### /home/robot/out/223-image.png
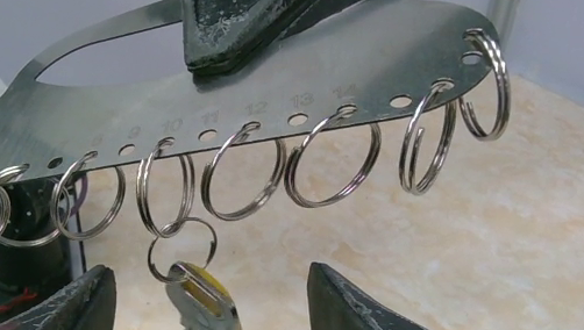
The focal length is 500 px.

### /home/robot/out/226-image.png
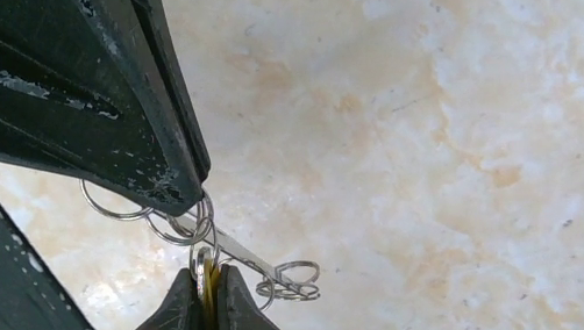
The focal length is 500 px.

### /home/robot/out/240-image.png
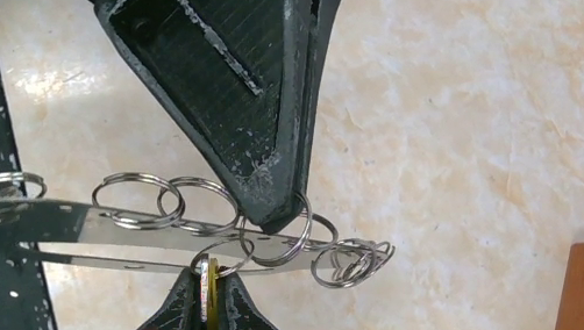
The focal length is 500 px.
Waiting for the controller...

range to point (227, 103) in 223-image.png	12.1 centimetres.
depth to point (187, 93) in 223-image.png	12.8 centimetres.
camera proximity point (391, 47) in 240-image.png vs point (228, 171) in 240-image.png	Point (228, 171) in 240-image.png.
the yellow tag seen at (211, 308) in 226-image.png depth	10.5 centimetres.
